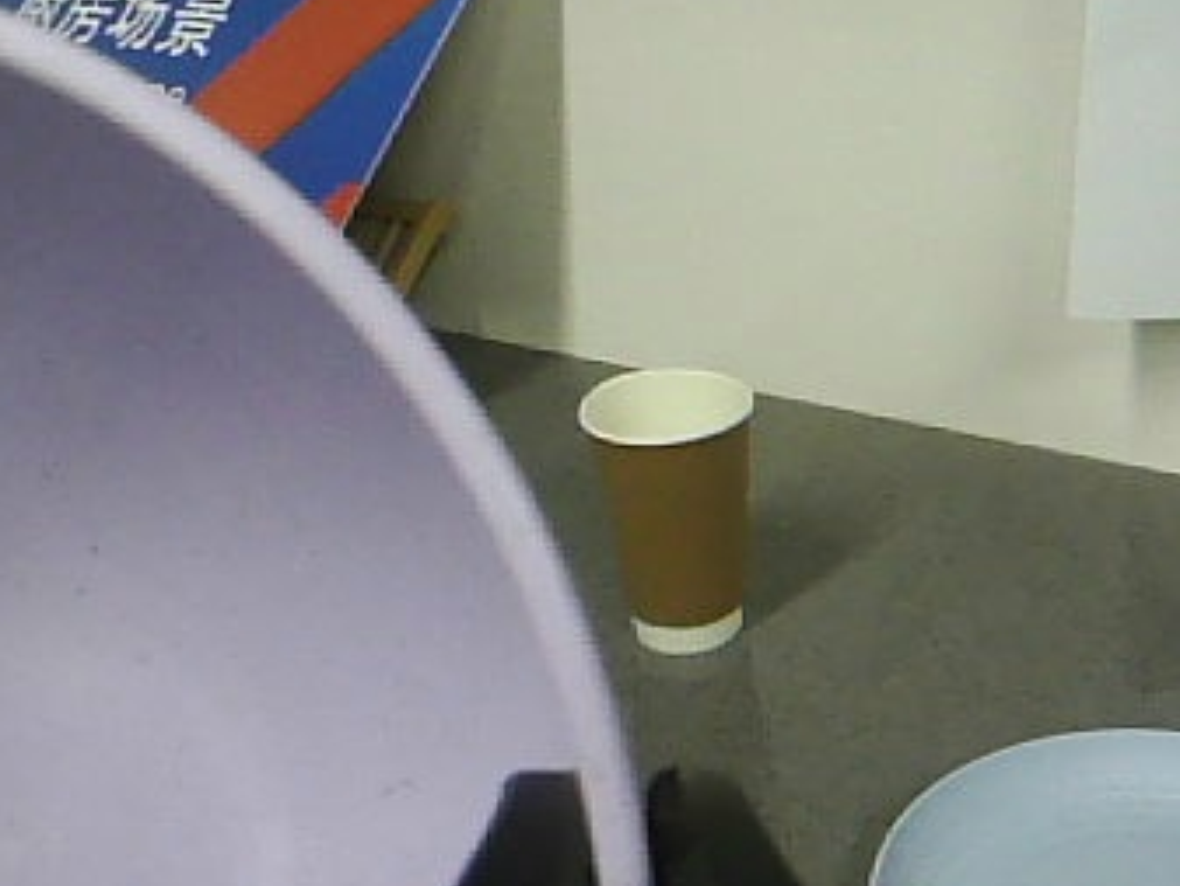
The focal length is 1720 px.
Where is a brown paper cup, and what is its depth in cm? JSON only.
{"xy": [674, 432], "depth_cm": 89.5}
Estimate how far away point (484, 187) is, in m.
1.265
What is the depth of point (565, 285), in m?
1.257
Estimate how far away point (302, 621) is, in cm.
15.7
